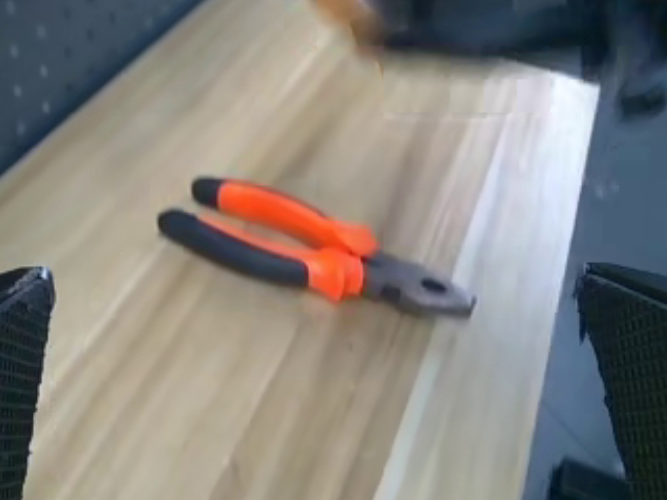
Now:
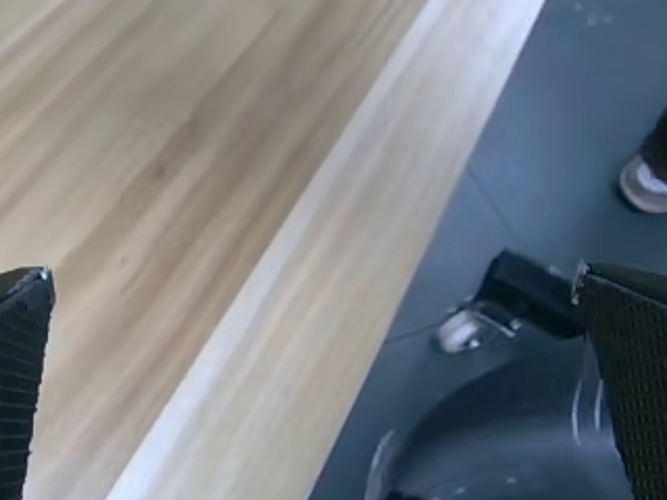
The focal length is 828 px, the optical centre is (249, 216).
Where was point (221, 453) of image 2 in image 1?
out of view
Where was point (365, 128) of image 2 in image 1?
[415, 436]
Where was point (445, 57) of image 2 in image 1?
[482, 336]
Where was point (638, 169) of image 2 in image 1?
out of view
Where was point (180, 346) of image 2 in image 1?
out of view
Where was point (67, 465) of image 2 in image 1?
out of view
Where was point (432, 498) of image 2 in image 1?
out of view
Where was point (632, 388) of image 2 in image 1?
on the gripper
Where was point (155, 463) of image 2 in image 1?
out of view
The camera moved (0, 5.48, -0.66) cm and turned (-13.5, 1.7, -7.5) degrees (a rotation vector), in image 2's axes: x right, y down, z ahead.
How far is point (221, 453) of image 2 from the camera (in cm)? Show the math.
In image 1: out of view, so can't triangulate
Depth by eye ≈ 26.3 cm
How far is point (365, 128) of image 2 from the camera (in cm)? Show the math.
In image 1: (415, 436)
Lens distortion: small
With the camera's turn undone = (415, 436) rotated by (13.5, -1.7, 7.5) degrees = (368, 253)
Disparity in y = 253 - 128 = 125 px
Pixels from centre = 253 - 216 = 37 px
Depth = (focal length × move down - pixels from centre × move ahead) / disparity = (828 × 5.48 - 37 × (-0.66)) / 125 = (4537.44 - (-24.42)) / 125 = 4561.86 / 125 = 36.5 cm
